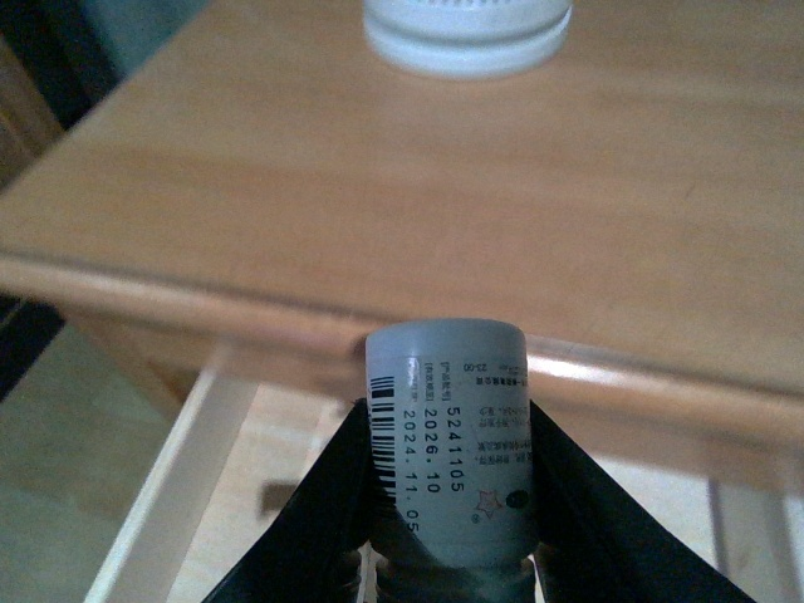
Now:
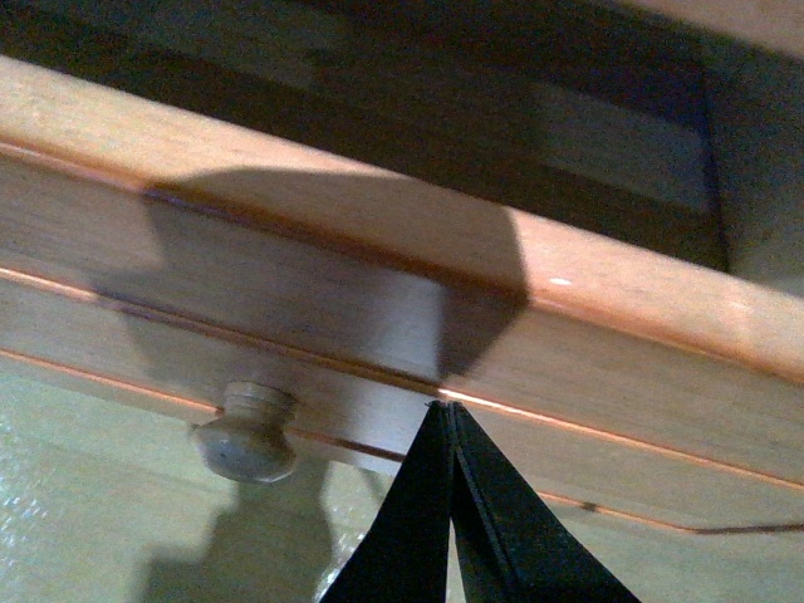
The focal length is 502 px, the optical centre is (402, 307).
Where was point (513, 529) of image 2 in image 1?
on the gripper
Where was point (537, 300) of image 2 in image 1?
out of view
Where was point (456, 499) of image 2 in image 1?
on the gripper
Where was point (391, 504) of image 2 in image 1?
on the gripper
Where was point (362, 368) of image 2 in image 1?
out of view
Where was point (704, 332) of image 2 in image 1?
out of view
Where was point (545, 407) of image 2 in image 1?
out of view
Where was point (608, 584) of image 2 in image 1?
on the gripper
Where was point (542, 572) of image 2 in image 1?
on the gripper
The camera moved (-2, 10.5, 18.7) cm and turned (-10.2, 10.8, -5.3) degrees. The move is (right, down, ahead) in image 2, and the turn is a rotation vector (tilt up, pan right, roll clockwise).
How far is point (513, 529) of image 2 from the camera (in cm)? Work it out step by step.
Same point in image 1: it moves with the camera, so can't triangulate
Depth ≈ 6.7 cm
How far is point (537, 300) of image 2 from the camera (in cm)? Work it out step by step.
Same point in image 1: out of view, so can't triangulate
Depth ≈ 6.7 cm
